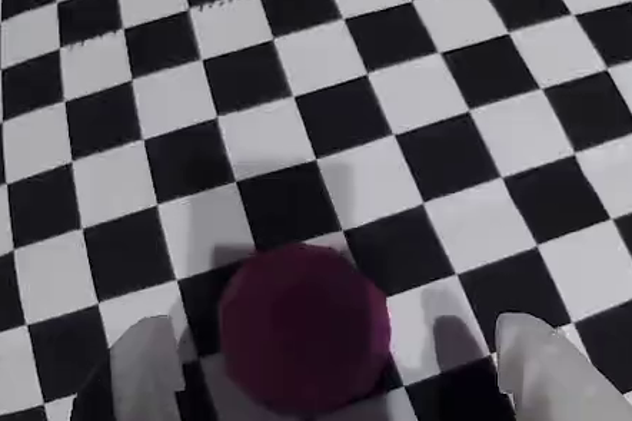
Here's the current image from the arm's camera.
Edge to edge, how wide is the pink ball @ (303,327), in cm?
About 3.3 cm
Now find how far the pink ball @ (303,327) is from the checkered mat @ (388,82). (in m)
About 0.082 m
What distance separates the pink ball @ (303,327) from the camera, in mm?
About 141 mm
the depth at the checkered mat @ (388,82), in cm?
About 20.1 cm
